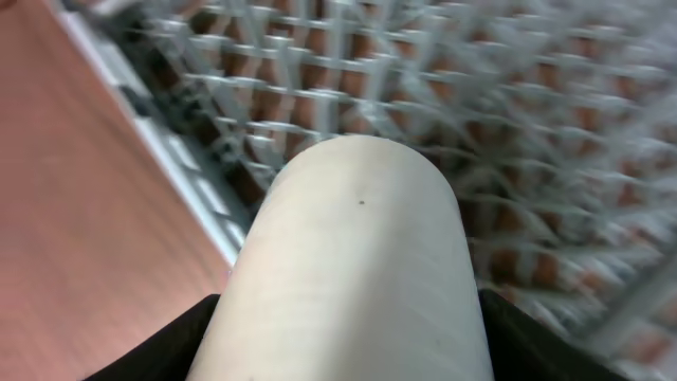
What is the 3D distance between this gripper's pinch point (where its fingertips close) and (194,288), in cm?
23.9

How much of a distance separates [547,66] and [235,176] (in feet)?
1.038

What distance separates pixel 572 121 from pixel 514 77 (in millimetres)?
69

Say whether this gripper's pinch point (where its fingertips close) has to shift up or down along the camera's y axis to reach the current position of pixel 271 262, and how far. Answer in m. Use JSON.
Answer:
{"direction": "up", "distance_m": 0.018}

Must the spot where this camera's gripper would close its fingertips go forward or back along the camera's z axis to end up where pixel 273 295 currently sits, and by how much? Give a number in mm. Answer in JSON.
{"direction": "back", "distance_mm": 27}

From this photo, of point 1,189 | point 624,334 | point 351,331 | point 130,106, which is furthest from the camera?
point 1,189

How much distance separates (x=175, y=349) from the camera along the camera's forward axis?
6.7cm

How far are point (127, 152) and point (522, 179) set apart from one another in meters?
0.361

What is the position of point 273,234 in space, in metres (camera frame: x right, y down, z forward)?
(-0.016, 0.010, 0.082)

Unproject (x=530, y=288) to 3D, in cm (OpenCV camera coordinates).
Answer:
(16.4, 8.4, 29.6)

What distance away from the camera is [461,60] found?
32.8cm

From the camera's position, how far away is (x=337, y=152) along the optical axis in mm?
95

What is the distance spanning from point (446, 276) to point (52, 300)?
1.145 feet

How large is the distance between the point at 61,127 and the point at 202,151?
0.150 metres

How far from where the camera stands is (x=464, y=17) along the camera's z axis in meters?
0.337

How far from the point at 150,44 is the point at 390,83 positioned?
0.228 meters

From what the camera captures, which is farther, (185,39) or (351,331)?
(185,39)

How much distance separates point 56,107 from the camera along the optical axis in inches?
12.67

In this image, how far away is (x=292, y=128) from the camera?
0.309 m

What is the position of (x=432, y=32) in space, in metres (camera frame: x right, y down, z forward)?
(0.089, -0.155, 0.334)

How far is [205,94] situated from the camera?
0.314m

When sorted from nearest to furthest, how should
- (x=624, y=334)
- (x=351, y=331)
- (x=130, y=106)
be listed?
1. (x=351, y=331)
2. (x=130, y=106)
3. (x=624, y=334)

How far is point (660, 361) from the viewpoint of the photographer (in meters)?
0.216

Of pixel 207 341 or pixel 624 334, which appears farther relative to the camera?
pixel 624 334

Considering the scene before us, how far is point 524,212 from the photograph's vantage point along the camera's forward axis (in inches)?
12.01

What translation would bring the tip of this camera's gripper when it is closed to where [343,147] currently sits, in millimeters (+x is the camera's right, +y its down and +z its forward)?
(2, -46, 2)

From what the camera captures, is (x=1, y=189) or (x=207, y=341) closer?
(x=207, y=341)
